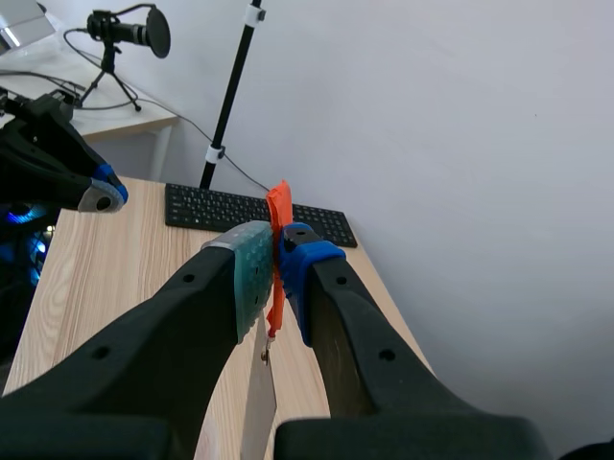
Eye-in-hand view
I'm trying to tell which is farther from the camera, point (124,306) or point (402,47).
Point (402,47).
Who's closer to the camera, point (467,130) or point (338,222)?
Point (467,130).
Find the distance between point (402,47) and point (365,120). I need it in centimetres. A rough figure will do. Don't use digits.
Sixteen centimetres.
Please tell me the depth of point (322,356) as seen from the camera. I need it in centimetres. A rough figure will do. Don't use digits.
Nine centimetres.
